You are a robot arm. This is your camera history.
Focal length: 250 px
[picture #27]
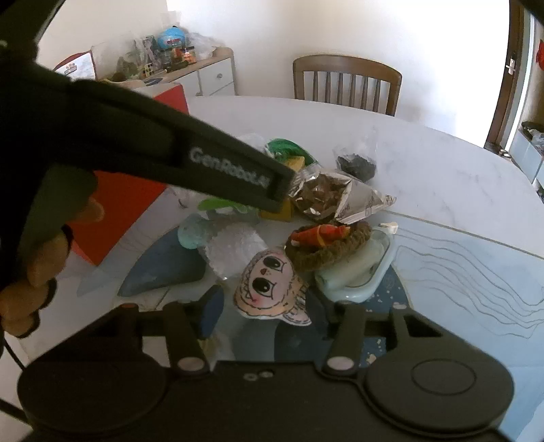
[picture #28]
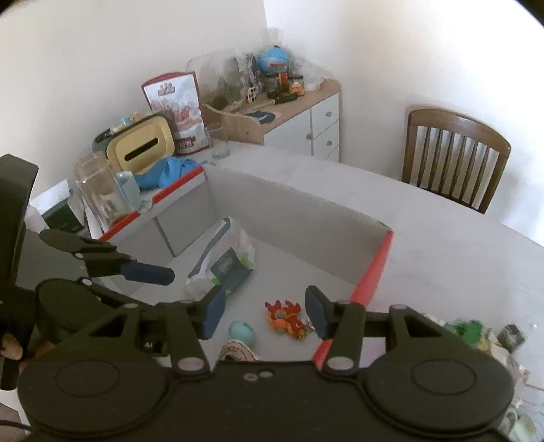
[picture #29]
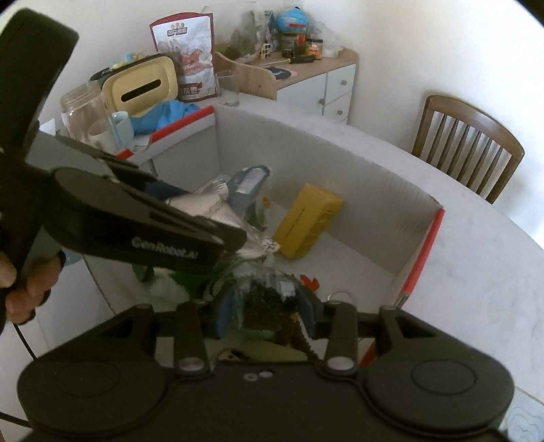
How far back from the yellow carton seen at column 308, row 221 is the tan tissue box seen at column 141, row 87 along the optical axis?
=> Looks like 19.2 cm.
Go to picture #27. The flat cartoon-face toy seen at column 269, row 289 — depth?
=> The camera is 15.3 cm from the flat cartoon-face toy seen at column 269, row 289.
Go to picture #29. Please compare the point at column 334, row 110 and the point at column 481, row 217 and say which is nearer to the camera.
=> The point at column 481, row 217 sits closer.
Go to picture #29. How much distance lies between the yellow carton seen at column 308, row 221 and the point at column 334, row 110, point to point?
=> My estimate is 81.2 cm.
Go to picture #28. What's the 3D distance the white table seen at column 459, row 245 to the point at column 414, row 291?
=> Best guess: 12.9 cm.
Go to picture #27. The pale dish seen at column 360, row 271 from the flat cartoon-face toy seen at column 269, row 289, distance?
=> Looks like 6.8 cm.
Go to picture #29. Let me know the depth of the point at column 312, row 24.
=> Around 76.7 cm.
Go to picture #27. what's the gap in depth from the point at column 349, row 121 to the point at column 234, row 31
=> My estimate is 49.8 cm.
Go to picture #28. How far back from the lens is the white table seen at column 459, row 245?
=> Close to 31.0 cm.
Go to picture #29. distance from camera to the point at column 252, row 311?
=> About 12.9 cm.
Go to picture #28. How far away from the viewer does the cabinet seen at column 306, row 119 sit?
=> I'd estimate 78.9 cm.
